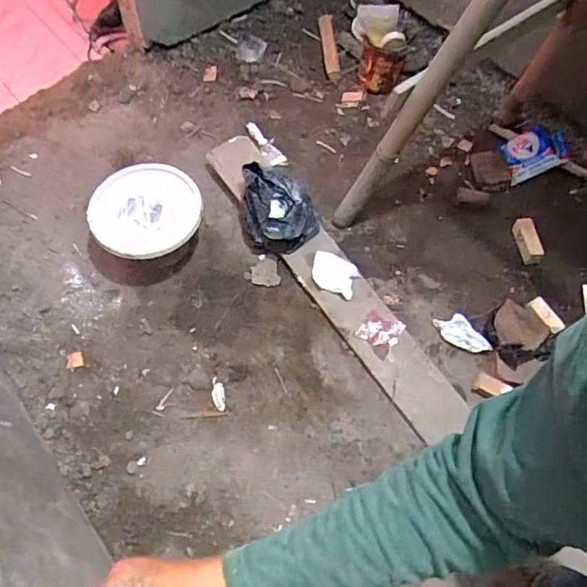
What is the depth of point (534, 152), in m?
1.68
